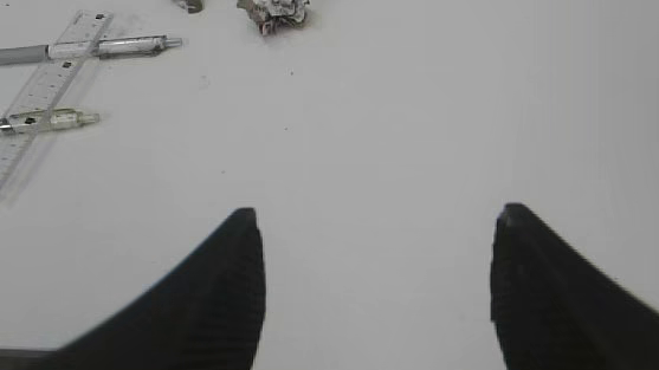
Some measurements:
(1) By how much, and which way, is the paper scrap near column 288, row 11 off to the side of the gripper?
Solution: Left 63 millimetres.
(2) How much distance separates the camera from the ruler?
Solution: 408 millimetres.
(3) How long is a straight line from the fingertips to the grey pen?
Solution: 372 millimetres.
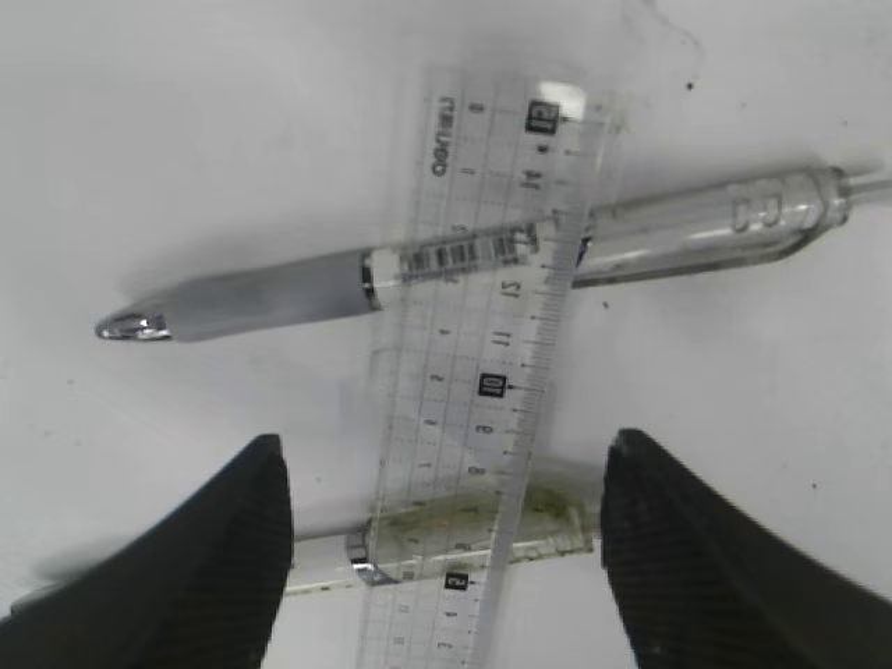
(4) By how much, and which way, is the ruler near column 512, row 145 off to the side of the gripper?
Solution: Right 13 millimetres.
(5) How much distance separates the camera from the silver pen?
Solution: 119 millimetres.
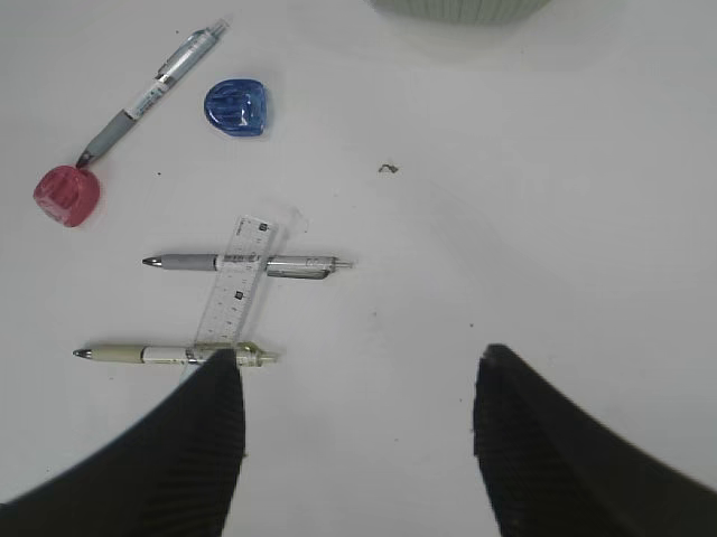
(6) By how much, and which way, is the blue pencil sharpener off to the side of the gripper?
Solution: Left 76 millimetres.
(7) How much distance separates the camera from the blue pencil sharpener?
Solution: 378 millimetres.
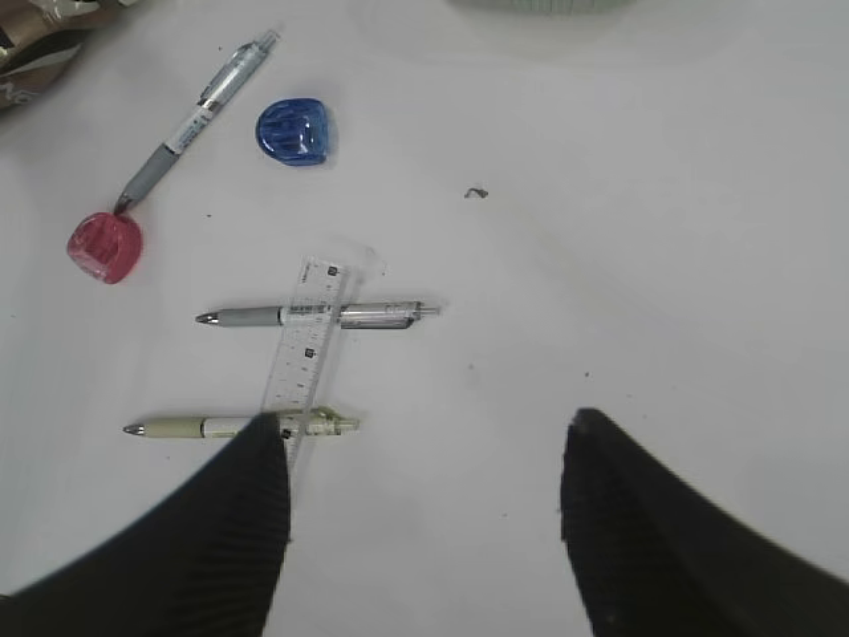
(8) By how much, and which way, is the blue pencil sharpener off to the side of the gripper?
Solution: Left 68 millimetres.
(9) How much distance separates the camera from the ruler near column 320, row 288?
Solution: 384 millimetres.
